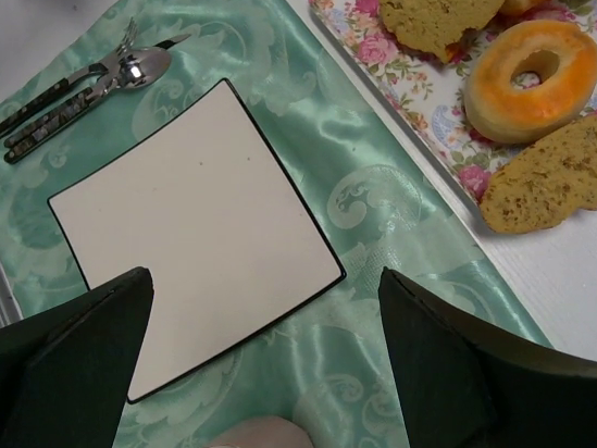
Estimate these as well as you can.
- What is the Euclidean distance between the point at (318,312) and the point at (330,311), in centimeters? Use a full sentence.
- The point at (318,312) and the point at (330,311) sit about 1.0 cm from each other.
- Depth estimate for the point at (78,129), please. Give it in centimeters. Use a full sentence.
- Measured from the camera, the point at (78,129) is 44.1 cm away.
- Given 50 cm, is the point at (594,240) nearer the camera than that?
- Yes
